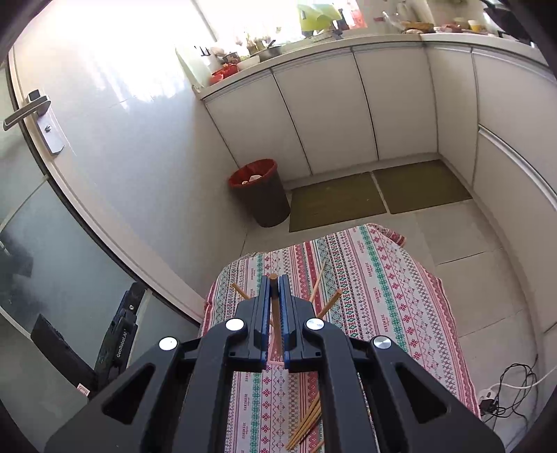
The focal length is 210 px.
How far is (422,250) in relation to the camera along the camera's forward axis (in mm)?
718

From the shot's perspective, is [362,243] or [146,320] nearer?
[146,320]

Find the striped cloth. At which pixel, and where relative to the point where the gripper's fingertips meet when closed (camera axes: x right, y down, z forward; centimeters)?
[383, 286], offset (25.0, 9.2, 31.4)

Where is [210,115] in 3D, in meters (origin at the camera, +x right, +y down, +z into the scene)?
(-0.353, -0.634, 1.020)

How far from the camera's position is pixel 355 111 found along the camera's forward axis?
91.1cm

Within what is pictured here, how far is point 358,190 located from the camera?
3.651 feet

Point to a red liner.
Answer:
(268, 167)

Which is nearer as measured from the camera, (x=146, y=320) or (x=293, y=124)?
(x=146, y=320)

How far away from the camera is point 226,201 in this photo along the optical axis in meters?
1.070

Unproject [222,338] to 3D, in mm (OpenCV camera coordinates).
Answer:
(-19, 39, 70)

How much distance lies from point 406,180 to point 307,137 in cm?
60.2

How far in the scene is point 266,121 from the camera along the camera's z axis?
1.028 metres

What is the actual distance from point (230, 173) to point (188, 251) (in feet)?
1.861

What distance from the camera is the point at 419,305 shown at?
36.9cm

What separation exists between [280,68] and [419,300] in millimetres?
1060

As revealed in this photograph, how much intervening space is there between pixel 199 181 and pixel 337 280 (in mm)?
701

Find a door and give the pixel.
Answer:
(71, 228)

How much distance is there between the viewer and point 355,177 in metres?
1.211

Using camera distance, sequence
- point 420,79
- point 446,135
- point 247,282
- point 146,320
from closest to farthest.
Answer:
point 146,320, point 247,282, point 420,79, point 446,135

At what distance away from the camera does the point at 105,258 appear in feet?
1.186
